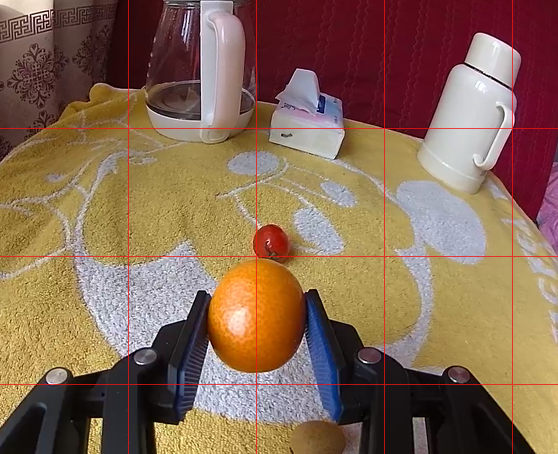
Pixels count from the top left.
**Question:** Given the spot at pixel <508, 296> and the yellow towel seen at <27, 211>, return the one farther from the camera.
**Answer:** the spot at pixel <508, 296>

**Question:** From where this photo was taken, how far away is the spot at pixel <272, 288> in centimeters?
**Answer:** roughly 10.6 cm

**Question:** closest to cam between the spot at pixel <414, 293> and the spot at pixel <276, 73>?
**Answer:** the spot at pixel <414, 293>

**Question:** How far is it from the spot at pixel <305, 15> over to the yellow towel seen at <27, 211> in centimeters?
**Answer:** roughly 86.9 cm

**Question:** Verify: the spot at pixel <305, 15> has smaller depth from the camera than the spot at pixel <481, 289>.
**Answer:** no

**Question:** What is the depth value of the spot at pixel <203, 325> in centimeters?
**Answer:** roughly 10.1 cm

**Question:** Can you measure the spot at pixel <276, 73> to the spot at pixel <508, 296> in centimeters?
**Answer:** roughly 82.7 cm

